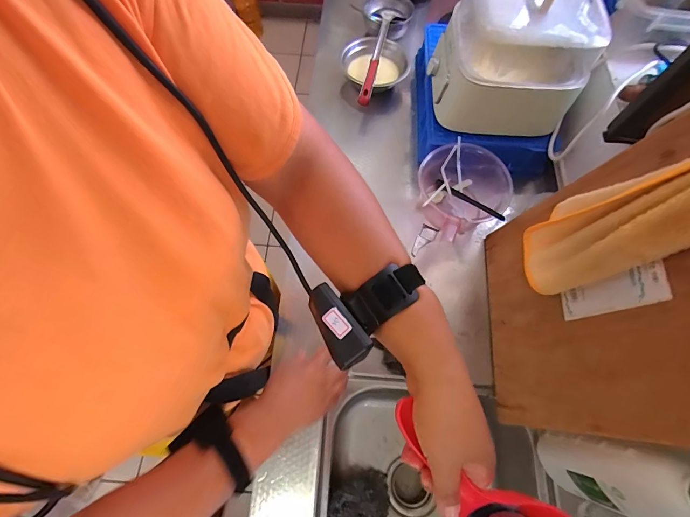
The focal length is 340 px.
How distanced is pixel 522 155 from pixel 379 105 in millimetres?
323

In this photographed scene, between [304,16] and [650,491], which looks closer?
[650,491]

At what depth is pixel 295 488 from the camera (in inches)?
20.15

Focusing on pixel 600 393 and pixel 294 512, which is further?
pixel 294 512

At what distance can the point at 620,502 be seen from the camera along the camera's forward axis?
386 millimetres

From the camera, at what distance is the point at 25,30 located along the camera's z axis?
134 millimetres

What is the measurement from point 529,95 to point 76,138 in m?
0.640

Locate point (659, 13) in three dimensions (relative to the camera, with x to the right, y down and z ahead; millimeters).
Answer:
(480, -374, 517)

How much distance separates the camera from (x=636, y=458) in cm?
36.5

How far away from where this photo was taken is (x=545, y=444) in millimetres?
508

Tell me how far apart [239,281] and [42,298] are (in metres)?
0.143

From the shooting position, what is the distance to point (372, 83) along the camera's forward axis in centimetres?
74.1

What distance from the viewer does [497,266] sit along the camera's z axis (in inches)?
24.19

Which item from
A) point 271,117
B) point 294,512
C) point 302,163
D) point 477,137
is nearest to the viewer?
point 271,117

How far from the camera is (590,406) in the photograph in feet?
1.309

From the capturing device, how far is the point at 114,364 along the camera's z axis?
20.2 centimetres

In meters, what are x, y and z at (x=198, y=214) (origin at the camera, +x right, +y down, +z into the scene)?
(-0.098, -0.030, 0.226)

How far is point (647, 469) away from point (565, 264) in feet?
0.767

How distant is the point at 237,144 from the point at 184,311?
12.7cm

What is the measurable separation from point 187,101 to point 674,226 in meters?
0.447

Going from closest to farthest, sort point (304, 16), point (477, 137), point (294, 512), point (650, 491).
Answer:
point (650, 491) < point (294, 512) < point (477, 137) < point (304, 16)

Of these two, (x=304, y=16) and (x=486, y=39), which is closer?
(x=486, y=39)

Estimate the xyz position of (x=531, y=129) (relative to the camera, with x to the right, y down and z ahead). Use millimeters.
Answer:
(390, -270, 709)
